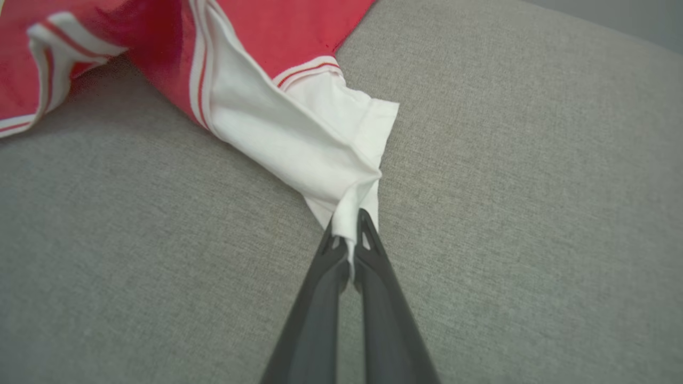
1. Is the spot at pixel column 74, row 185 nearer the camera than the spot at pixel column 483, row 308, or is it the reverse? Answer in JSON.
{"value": "spot at pixel column 483, row 308"}
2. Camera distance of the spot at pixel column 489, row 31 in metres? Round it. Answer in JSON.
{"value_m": 0.22}
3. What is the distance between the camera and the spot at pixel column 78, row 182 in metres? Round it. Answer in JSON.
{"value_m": 0.15}
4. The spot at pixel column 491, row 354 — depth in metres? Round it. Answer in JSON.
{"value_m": 0.12}
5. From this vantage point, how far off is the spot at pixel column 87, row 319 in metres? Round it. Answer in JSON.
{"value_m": 0.12}
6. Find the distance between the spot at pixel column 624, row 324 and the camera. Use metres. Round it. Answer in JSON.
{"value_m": 0.12}
